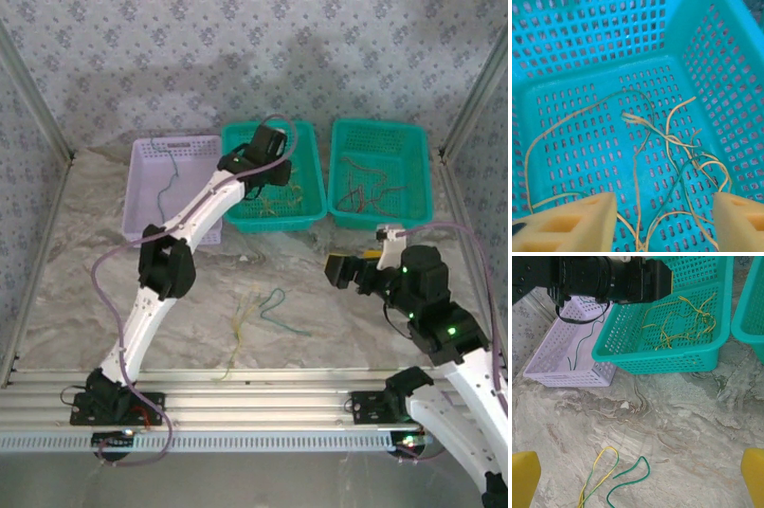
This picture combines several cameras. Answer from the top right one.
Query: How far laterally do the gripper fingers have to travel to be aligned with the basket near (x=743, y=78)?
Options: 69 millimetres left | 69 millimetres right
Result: 69 millimetres right
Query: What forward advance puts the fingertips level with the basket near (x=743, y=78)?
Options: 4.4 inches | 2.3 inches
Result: 4.4 inches
